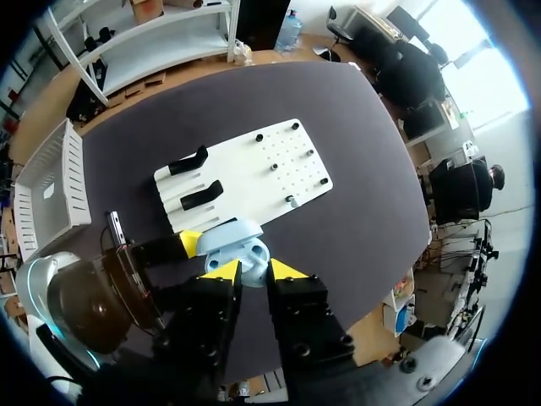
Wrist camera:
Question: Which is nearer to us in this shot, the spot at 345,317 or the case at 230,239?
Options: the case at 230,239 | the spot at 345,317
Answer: the case at 230,239

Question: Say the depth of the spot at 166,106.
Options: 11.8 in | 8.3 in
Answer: 11.8 in

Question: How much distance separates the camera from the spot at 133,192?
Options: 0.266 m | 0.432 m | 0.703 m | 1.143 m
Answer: 0.266 m

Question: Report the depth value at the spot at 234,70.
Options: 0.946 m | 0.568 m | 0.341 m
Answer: 0.341 m

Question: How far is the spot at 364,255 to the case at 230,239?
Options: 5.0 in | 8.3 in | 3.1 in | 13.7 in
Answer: 13.7 in

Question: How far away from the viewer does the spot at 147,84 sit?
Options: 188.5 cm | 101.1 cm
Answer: 101.1 cm

